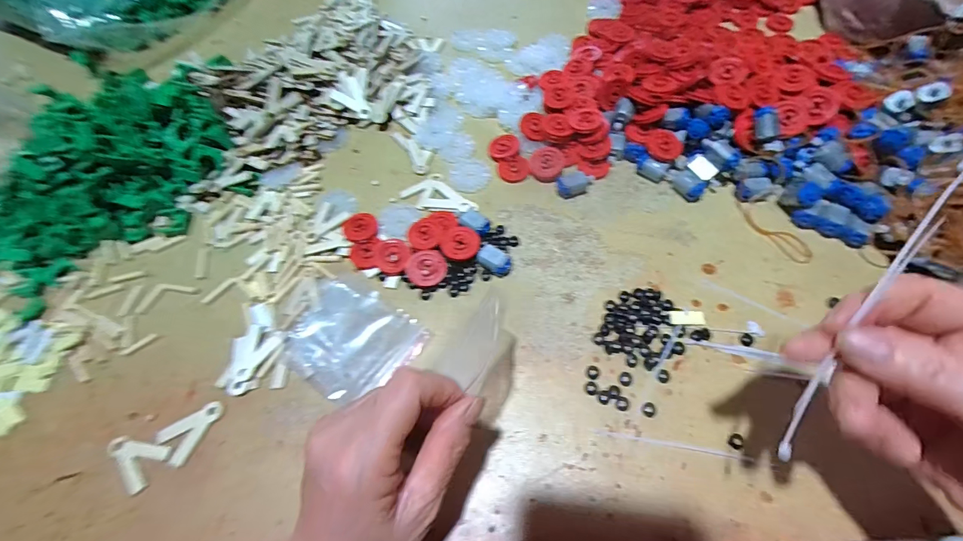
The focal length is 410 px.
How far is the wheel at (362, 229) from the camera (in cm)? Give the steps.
Opposite edges: (341, 227), (378, 227)
Actual span ≈ 3.3 cm
Apparent span = 378 − 341 = 37 px
Distance from the camera = focal length × actual span ÷ apparent span = 410 × 3.3 ÷ 37 = 36.6 cm
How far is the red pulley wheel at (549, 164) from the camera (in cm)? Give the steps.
Opposite edges: (528, 164), (565, 164)
Actual span ≈ 3.6 cm
Apparent span = 565 − 528 = 37 px
Distance from the camera = focal length × actual span ÷ apparent span = 410 × 3.6 ÷ 37 = 39.9 cm
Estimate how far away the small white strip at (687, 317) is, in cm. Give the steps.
Opposite edges: (669, 318), (705, 318)
Actual span ≈ 2.8 cm
Apparent span = 705 − 669 = 36 px
Distance from the camera = focal length × actual span ÷ apparent span = 410 × 2.8 ÷ 36 = 31.9 cm
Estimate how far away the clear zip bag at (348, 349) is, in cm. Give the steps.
Opposite edges: (310, 289), (413, 360)
Actual span ≈ 10.0 cm
Apparent span = √((413 − 310)² + (360 − 289)²) = 125 px
Distance from the camera = focal length × actual span ÷ apparent span = 410 × 10.0 ÷ 125 = 32.8 cm
